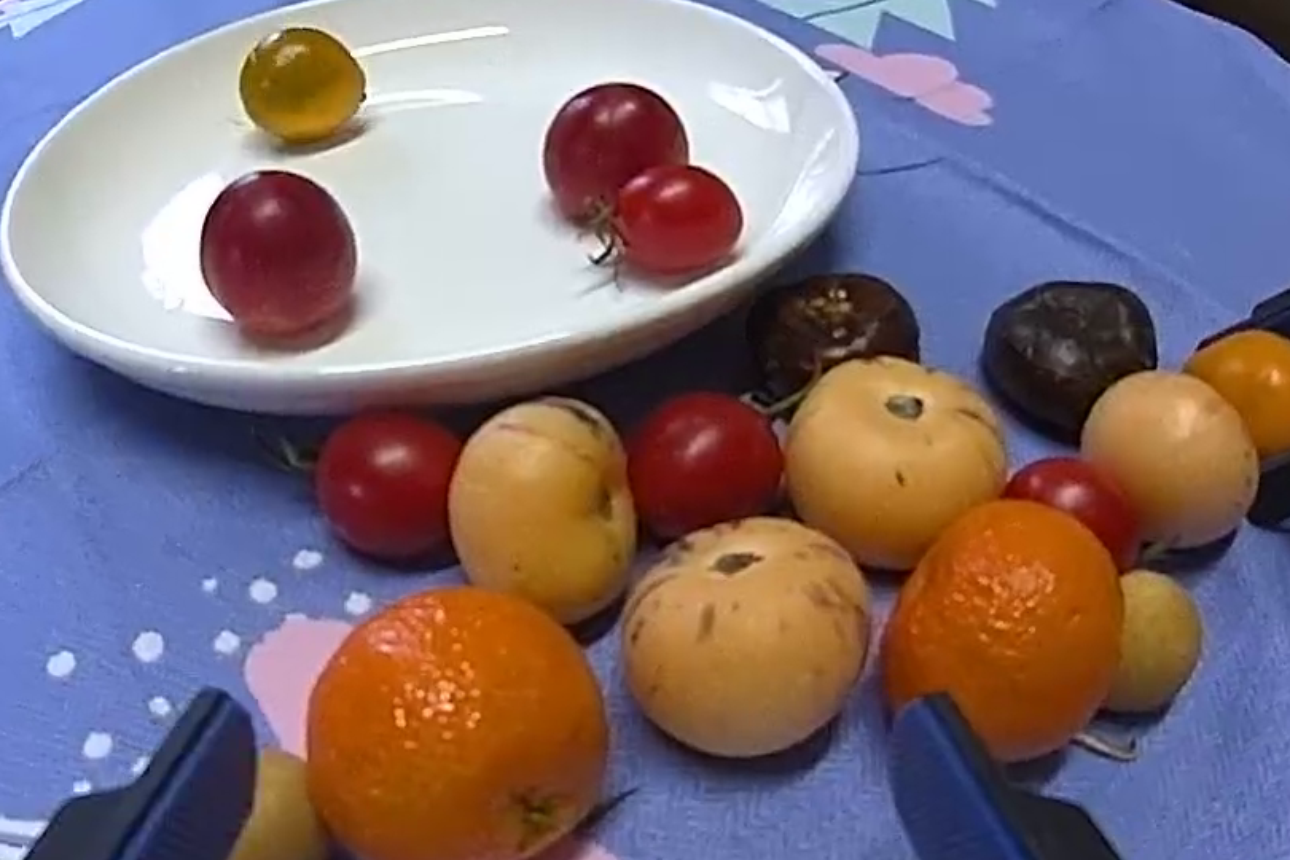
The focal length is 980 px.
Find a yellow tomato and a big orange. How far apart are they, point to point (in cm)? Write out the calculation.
Yellow tomato: at (298, 85), depth ≈ 29.8 cm
Big orange: at (457, 731), depth ≈ 12.7 cm
Offset in the image plane ≈ 17.2 cm
Depth offset = 29.8 − 12.7 = 17.1 cm
Distance = √(offset in the image plane² + depth offset²) = √(17.2² + 17.1²) = 24.3 cm
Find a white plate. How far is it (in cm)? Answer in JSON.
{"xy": [776, 257], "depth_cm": 21.0}
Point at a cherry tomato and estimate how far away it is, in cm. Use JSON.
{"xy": [677, 217], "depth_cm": 23.5}
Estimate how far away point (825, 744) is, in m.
0.162
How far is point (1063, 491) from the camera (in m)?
0.174
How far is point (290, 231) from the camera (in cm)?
22.1
